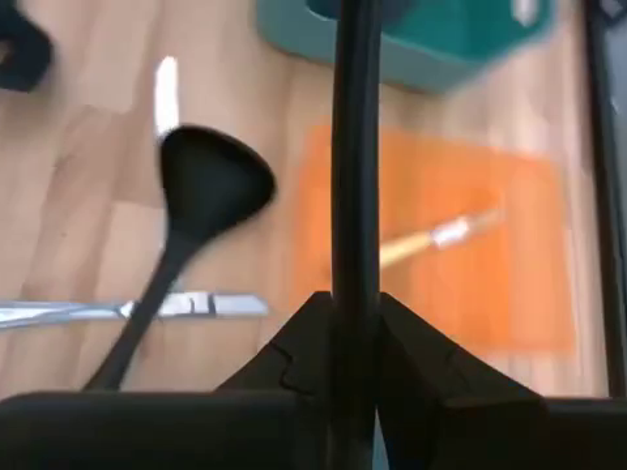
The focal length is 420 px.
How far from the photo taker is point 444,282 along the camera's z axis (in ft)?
1.388

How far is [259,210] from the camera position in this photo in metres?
0.350

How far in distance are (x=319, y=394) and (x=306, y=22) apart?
1.203 ft

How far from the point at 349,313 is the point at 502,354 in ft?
1.314

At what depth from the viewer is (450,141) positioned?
1.513 ft

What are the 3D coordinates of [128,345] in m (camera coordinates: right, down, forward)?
(-0.140, 0.084, 0.319)

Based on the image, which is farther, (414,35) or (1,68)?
(414,35)

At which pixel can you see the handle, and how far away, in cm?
(357, 156), 8.3 cm

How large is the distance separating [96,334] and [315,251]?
193mm

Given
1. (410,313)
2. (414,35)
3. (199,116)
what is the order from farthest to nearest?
(414,35) > (199,116) > (410,313)

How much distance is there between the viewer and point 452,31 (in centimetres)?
49.0

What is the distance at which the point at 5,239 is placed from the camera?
0.324m

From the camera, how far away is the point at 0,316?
0.310 m

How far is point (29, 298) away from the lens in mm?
320

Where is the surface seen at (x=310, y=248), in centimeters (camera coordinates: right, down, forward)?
(-0.3, 1.3, 39.0)

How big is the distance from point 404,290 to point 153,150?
26.4cm

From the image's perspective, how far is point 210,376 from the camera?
0.344 metres

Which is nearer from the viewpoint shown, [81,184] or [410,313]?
[410,313]
